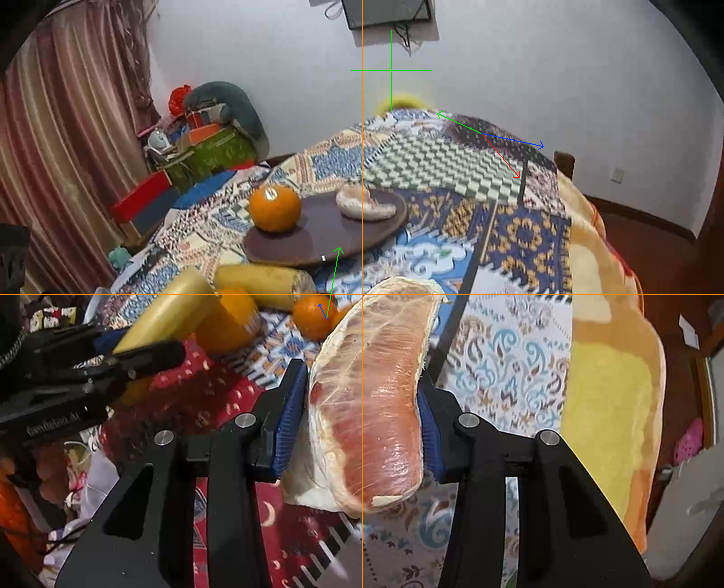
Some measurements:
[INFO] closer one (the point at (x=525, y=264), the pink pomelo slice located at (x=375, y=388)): pink pomelo slice located at (x=375, y=388)
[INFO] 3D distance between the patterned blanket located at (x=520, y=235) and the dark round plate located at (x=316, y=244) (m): 0.227
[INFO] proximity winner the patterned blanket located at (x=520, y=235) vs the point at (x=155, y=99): patterned blanket located at (x=520, y=235)
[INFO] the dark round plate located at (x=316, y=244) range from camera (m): 0.304
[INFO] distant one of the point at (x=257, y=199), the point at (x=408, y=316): point at (x=257, y=199)
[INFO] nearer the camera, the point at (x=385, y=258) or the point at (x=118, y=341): point at (x=118, y=341)
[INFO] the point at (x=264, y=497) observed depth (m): 0.121
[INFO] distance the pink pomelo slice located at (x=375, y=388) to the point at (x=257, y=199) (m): 0.285
